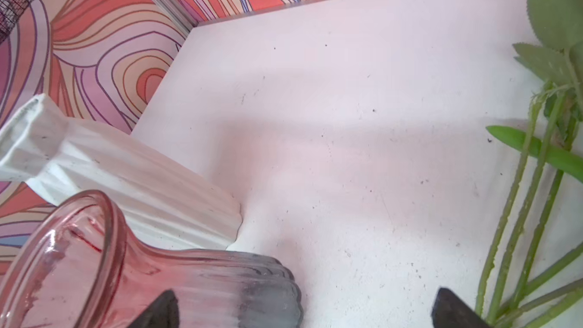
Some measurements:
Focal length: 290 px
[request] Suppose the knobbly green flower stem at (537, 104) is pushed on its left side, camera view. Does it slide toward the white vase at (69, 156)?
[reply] No.
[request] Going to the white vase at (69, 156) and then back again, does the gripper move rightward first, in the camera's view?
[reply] No.
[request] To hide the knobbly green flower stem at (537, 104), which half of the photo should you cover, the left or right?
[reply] Right.
